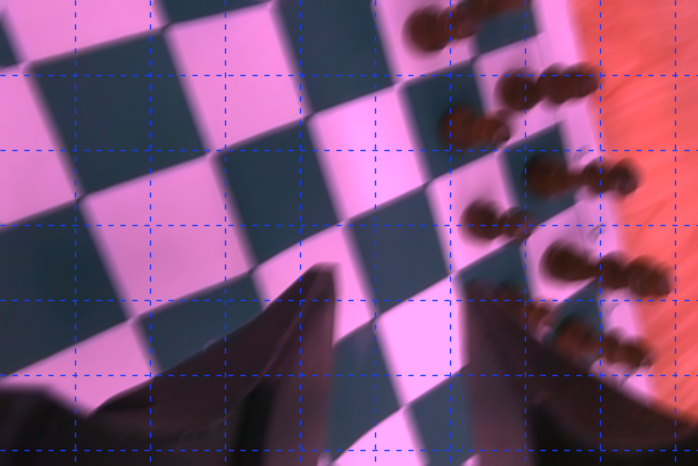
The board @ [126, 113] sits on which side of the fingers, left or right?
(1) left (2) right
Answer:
1
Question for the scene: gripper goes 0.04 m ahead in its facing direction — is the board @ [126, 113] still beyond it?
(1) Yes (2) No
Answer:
1
